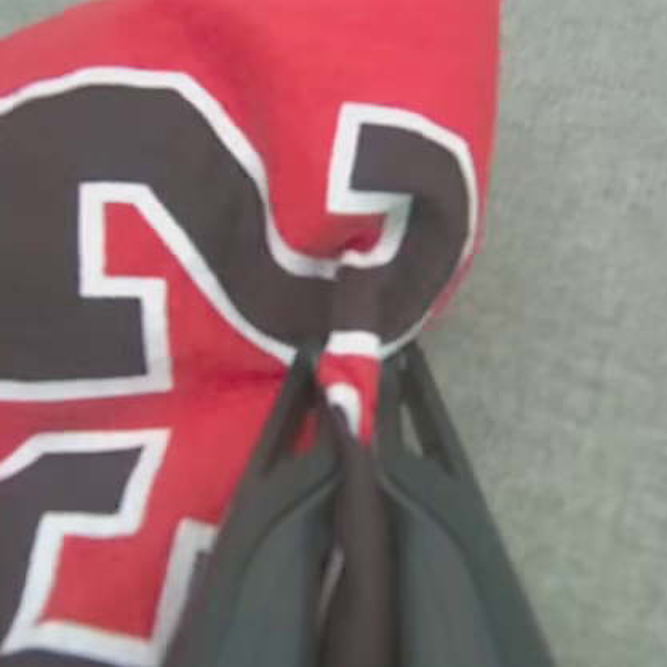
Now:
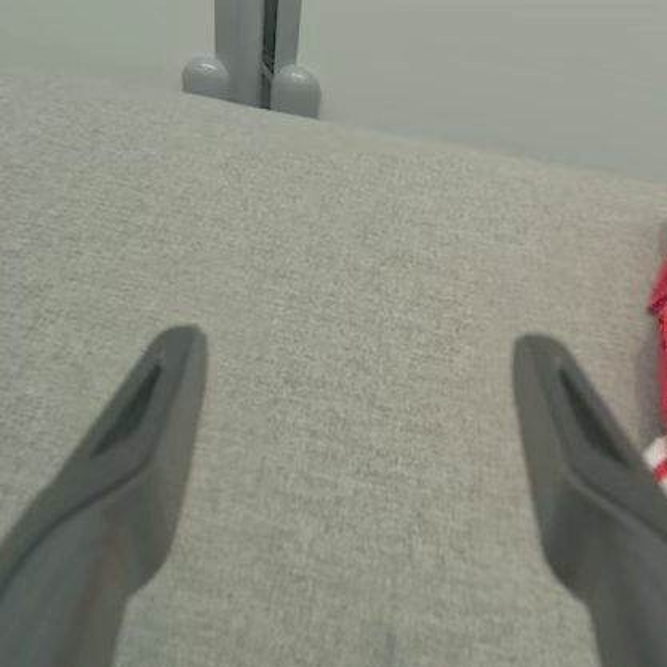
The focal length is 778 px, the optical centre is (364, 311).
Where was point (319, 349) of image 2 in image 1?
out of view
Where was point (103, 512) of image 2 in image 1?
on the gripper
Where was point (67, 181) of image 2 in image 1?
out of view
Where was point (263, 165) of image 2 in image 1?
out of view
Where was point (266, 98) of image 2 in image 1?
out of view
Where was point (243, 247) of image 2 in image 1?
out of view
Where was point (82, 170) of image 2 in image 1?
out of view
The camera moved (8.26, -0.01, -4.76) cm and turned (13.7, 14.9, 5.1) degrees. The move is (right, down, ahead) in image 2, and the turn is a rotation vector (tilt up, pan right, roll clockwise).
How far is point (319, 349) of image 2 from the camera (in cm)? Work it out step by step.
Match in image 1: out of view, so can't triangulate
Estimated depth ≈ 21.0 cm
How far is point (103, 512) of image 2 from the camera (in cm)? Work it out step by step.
Match in image 1: it moves with the camera, so can't triangulate
Estimated depth ≈ 7.5 cm
